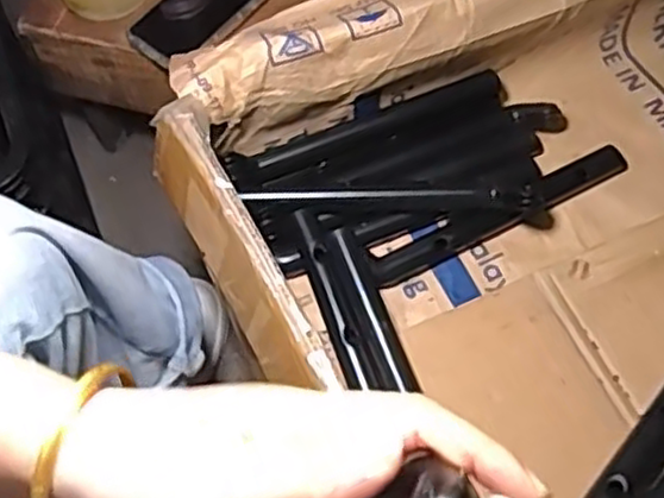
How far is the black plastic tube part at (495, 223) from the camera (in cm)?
63.9
